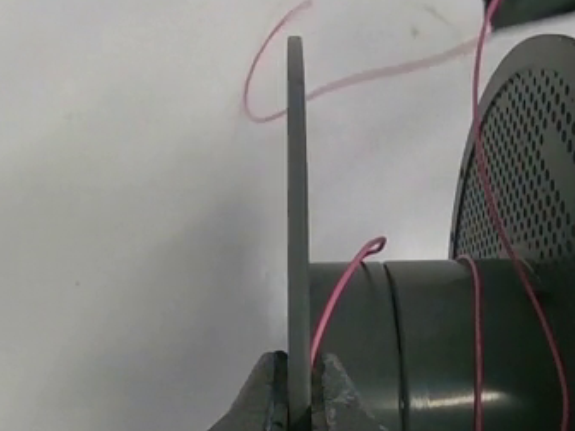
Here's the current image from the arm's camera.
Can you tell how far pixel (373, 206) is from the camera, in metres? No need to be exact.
0.38 metres.

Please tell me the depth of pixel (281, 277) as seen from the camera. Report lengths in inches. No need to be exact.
15 inches.

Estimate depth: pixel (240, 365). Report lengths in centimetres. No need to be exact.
36 centimetres.

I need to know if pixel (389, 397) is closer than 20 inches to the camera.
Yes.

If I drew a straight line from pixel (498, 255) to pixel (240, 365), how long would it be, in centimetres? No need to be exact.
19 centimetres.

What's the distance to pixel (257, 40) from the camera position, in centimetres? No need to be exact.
40 centimetres.

